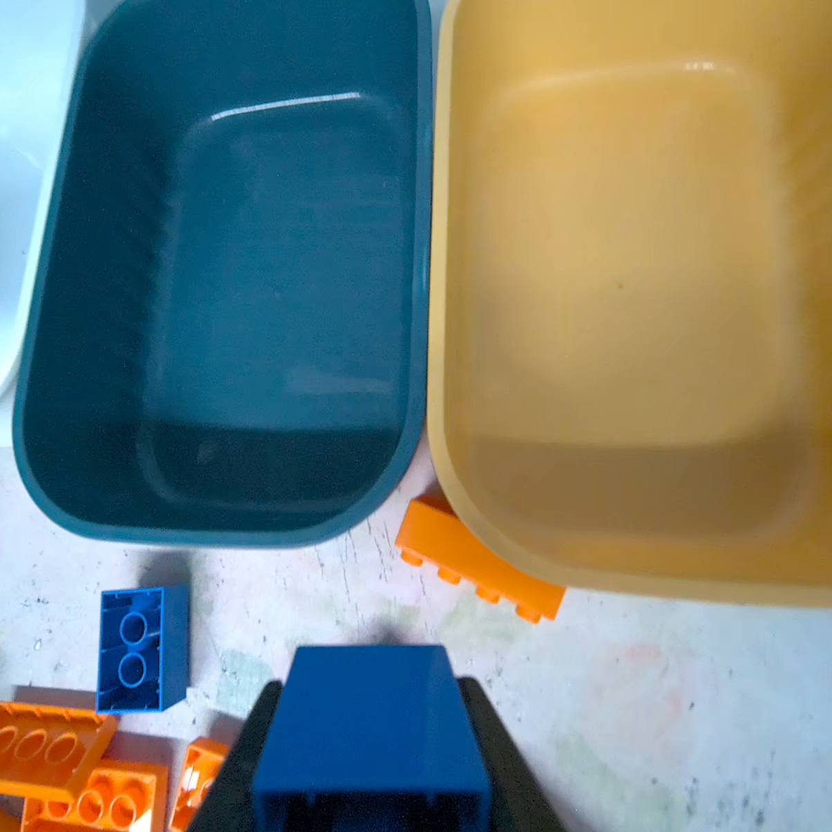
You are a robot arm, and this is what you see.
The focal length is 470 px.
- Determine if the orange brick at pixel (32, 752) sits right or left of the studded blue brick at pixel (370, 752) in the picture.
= left
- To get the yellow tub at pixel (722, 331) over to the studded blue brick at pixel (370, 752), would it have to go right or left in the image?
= left
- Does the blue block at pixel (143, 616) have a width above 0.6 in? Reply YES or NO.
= YES
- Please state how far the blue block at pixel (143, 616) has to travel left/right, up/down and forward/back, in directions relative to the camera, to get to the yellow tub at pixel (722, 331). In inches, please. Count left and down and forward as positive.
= -10.0, -4.7, -0.2
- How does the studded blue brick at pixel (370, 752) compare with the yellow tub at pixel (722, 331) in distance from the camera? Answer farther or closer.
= closer
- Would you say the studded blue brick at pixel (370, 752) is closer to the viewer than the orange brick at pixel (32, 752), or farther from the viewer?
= closer
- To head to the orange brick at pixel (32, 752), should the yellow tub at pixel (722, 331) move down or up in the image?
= down
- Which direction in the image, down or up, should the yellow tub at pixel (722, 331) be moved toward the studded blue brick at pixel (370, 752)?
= down
